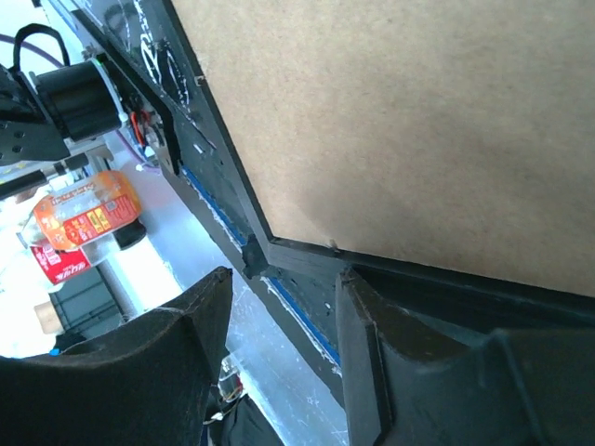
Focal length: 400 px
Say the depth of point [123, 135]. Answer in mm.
487 millimeters
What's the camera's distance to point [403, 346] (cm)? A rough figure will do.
7 centimeters
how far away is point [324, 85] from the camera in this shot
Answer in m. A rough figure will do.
0.12 meters
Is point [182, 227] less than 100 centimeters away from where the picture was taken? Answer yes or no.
Yes
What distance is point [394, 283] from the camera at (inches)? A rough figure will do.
5 inches
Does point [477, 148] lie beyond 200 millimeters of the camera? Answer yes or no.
No
